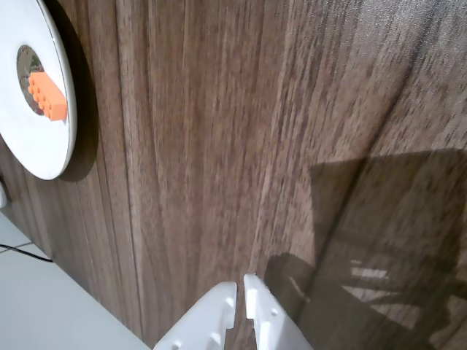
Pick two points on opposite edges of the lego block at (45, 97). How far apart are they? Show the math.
Physical size ≈ 1.9 cm
Endpoints: (38, 103), (58, 89)
Size in pixels = sqrt((58 - 38)^2 + (103 - 89)^2) = 24 px
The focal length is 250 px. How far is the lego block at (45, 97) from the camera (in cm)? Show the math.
Distance = focal length * physical size / size in pixels = 250 * 1.9 / 24 = 19.8 cm
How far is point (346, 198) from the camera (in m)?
0.103
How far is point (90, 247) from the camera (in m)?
0.285
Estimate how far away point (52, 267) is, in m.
0.398
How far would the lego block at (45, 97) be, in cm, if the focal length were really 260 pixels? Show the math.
Distance = focal length * physical size / size in pixels = 260 * 1.9 / 24 = 20.6 cm
